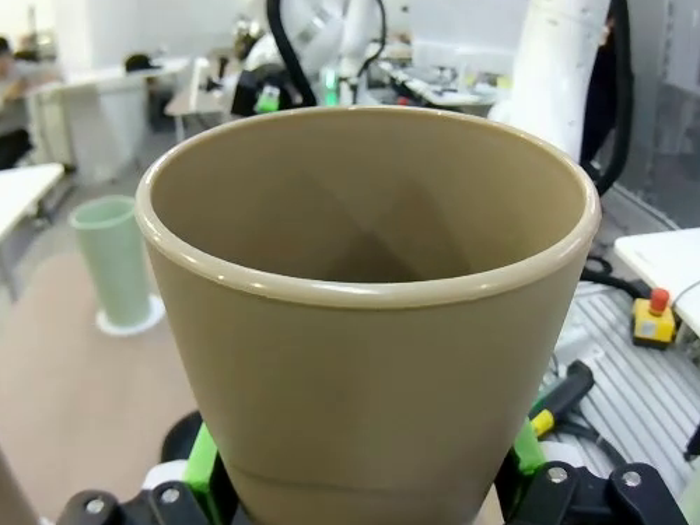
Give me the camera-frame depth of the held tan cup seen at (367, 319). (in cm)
about 5.9 cm

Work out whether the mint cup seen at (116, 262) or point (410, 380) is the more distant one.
the mint cup seen at (116, 262)

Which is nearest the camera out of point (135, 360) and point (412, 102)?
point (135, 360)

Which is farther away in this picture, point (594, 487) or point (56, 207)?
point (56, 207)

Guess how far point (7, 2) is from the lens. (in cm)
about 287.7 cm

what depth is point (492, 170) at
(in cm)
about 10.6 cm

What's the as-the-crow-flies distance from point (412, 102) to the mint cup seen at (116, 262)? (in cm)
about 173.7 cm

